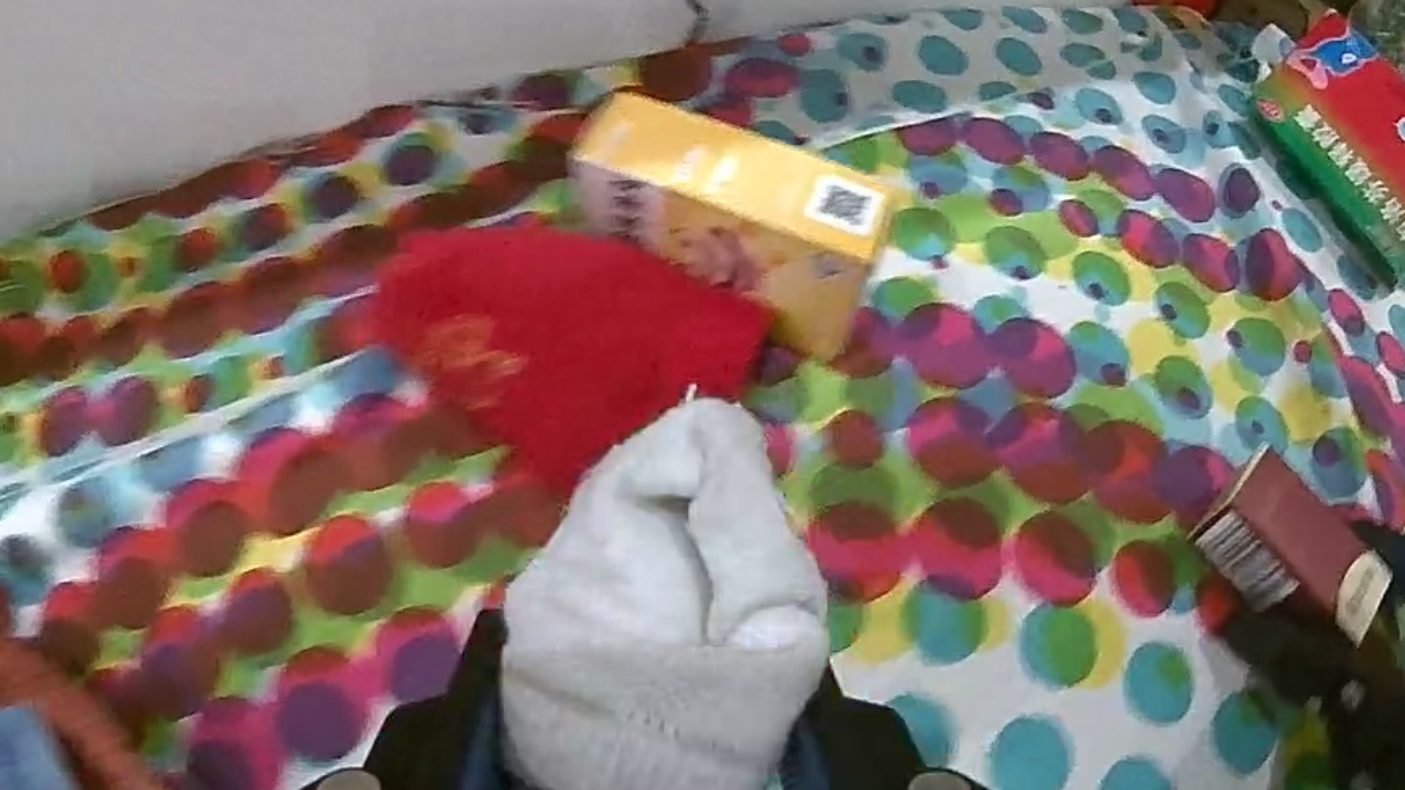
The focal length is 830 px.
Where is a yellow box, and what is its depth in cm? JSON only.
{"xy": [758, 217], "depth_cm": 20.8}
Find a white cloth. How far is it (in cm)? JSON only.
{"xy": [667, 626], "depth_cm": 9.8}
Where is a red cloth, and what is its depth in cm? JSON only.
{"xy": [561, 339], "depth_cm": 20.1}
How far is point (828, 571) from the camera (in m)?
0.214
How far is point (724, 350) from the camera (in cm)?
22.8
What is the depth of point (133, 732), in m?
0.195
